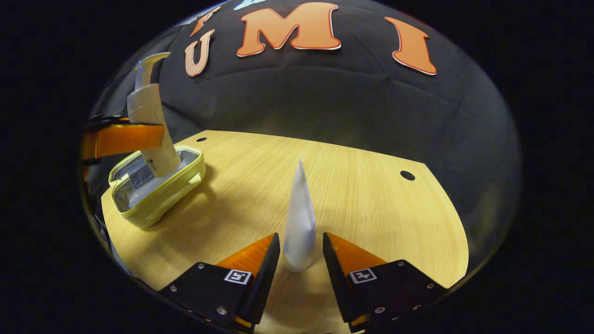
Which one's nearer, point (363, 174) or point (246, 225)?
Point (246, 225)
At what distance from the camera does point (221, 169) appear?
15.0 inches
what is distance of point (314, 209) to the camera
11.0 inches
Range to point (268, 215)?
10.5 inches
How far into the scene is point (376, 267), counting from the camera?
2.8 inches
How far away does point (312, 103) sit from the point where this was shot?
17.3 inches
Give an estimate of the distance between point (221, 169) and point (363, 174).
14.9 inches
